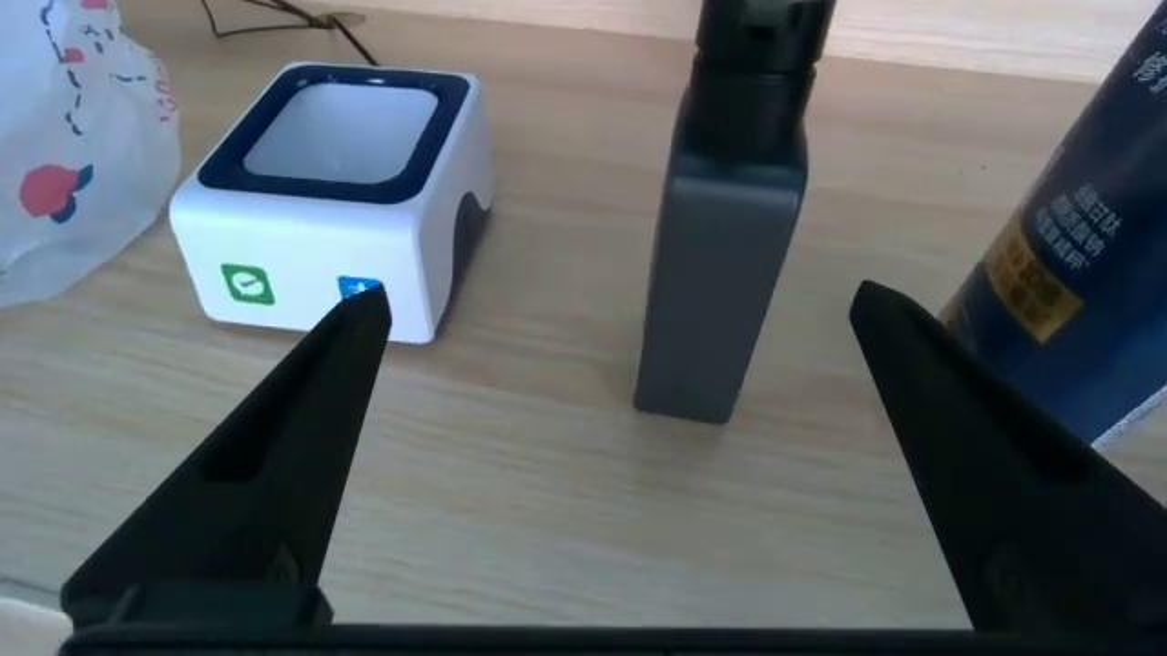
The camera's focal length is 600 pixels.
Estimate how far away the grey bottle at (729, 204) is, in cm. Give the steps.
True size ≈ 3.3 cm
Endpoints: (664, 193), (797, 216)
Size in pixels = sqrt((797 - 664)^2 + (216 - 193)^2) = 135 px
Distance from the camera = focal length * true size / size in pixels = 600 * 3.3 / 135 = 14.7 cm
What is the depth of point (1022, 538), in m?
0.076
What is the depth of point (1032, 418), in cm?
8.2
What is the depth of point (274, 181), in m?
0.213
